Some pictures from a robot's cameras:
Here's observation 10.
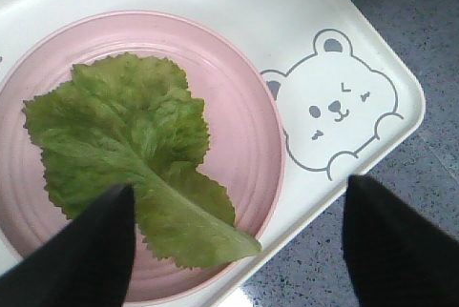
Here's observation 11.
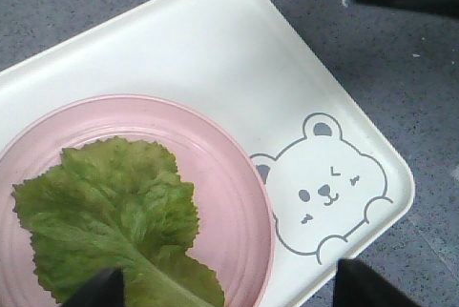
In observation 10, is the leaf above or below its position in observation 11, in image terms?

above

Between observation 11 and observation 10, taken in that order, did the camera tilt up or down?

down

